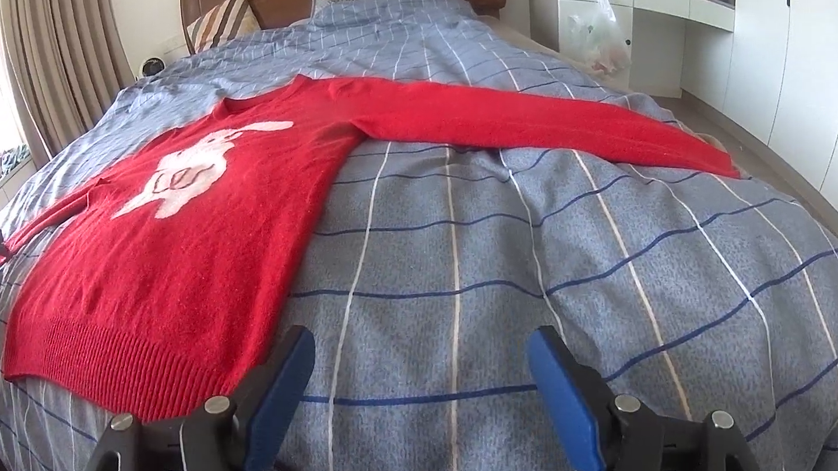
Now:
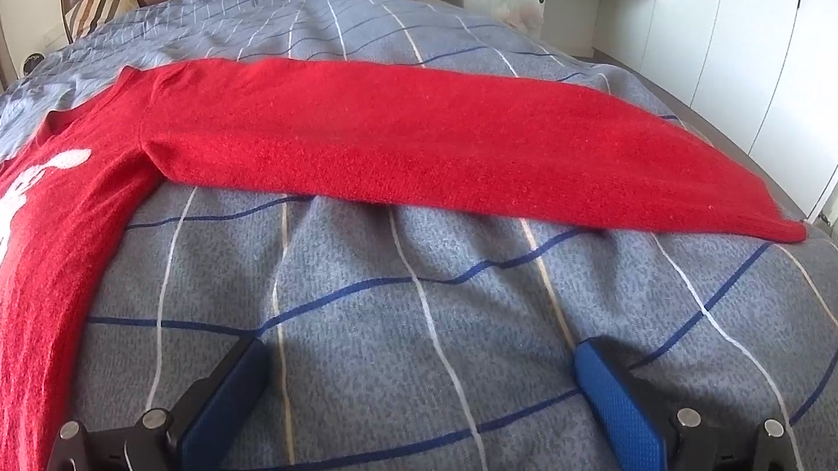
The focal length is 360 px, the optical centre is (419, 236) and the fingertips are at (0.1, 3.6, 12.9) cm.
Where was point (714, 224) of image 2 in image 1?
[667, 161]
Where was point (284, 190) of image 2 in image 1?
[448, 145]
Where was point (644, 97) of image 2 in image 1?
[654, 111]
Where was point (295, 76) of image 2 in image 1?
[443, 93]
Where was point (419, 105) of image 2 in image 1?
[518, 111]
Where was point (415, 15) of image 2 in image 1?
[514, 60]
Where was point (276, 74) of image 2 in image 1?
[429, 91]
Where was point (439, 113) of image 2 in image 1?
[528, 114]
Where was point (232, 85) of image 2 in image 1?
[397, 95]
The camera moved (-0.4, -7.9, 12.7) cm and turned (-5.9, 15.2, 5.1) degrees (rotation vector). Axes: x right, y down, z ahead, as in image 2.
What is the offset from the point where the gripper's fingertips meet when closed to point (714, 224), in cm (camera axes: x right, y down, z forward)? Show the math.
Match in image 1: (667, 161)
Lens distortion: large, but it mostly cancels out here
With the camera's turn undone = (667, 161) rotated by (5.9, -15.2, -5.1) degrees = (542, 118)
Disparity in x = 542 - 714 = -172 px
Pixels from centre = 542 - 419 = 123 px
Depth = (focal length * move right - pixels from centre * move ahead) / disparity = (360 * (-0.4) - 123 * 12.7) / (-172) = (-144 - 1562.1) / (-172) = -1706.1 / (-172) = 9.9 cm
Right of the camera ≈ 10.8 cm
Down from the camera ≈ -0.4 cm
From the fingertips = (right, down, depth) - fingertips = (10.8, -0.4, 9.9) - (0.1, 3.6, 12.9) = (10.7, -4.0, -3.0) cm
Would the fingertips close on that exact spot? no
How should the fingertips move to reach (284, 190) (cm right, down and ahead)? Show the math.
Match in image 1: (448, 145)
Lens distortion: small
With the camera's turn undone = (448, 145) rotated by (5.9, -15.2, -5.1) degrees = (341, 104)
Disparity in y = 104 - 190 = -86 px
Pixels from centre = 104 - 236 = -132 px
Depth = (focal length * move down - pixels from centre * move ahead) / disparity = (360 * (-7.9) - (-132) * 12.7) / (-86) = (-2844 - (-1676.4)) / (-86) = -1167.6 / (-86) = 13.6 cm
Right of the camera ≈ -5.4 cm
Down from the camera ≈ -1.8 cm
From the fingertips = (right, down, depth) - fingertips = (-5.4, -1.8, 13.6) - (0.1, 3.6, 12.9) = (-5.5, -5.4, 0.7) cm
Would the fingertips close on that exact spot? no
